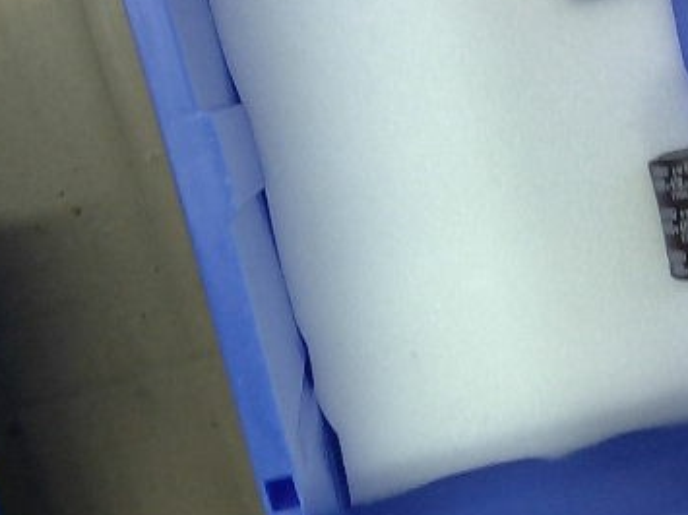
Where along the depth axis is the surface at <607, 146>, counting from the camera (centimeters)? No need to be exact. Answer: about 36 centimeters
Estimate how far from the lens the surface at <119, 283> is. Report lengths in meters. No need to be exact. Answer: about 0.38 meters
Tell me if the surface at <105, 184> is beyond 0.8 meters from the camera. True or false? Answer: false
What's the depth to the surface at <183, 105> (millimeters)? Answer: about 241 millimeters
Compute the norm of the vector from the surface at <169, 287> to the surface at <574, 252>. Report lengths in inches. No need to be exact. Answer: about 7 inches
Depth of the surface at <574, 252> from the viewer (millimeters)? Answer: about 365 millimeters
